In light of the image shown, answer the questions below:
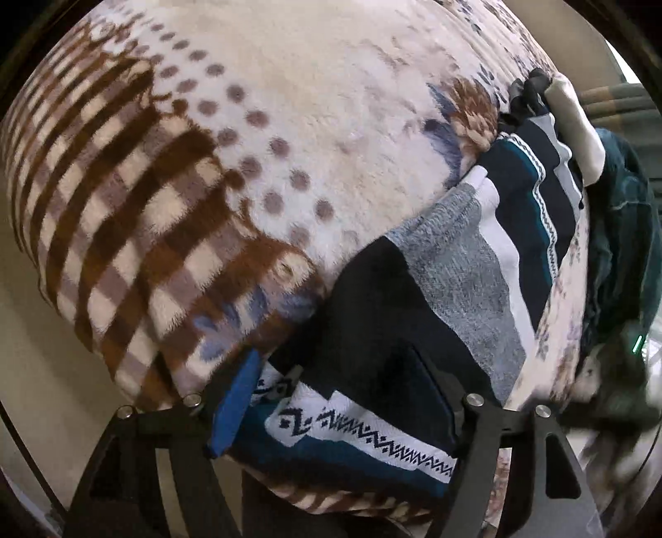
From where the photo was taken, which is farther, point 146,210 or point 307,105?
point 307,105

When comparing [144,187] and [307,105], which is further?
[307,105]

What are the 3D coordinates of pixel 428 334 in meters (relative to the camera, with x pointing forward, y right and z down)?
(0.131, 0.051, 0.033)

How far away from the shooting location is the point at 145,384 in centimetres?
8.3

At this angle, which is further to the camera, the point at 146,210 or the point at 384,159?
the point at 384,159

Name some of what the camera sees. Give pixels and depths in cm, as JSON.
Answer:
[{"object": "striped garment", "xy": [450, 265], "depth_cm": 14.0}, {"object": "blanket", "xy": [289, 103], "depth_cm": 10.4}]

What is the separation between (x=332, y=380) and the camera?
3.95 inches

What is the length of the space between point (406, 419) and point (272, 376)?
0.210 feet

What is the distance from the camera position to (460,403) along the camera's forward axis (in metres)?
0.071

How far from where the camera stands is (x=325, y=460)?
0.308 feet

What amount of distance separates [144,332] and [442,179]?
0.187 metres

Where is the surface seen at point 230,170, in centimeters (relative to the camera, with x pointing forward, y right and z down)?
(9.6, -4.6, -4.5)

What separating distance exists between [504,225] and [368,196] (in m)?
0.125

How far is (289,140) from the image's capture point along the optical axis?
0.106 metres

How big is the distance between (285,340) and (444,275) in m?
0.095

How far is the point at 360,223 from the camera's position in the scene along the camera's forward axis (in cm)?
12.4

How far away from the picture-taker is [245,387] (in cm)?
8.5

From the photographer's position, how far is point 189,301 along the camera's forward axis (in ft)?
0.301
